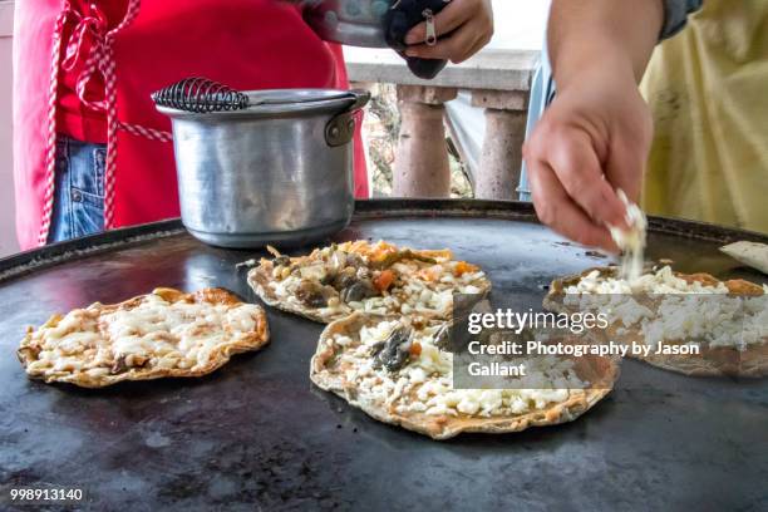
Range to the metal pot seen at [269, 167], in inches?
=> 31.0
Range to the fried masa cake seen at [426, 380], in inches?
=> 25.6
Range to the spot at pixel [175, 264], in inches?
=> 32.1
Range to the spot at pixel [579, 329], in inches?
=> 28.1
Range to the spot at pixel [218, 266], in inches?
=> 32.0
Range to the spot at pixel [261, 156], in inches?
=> 30.9
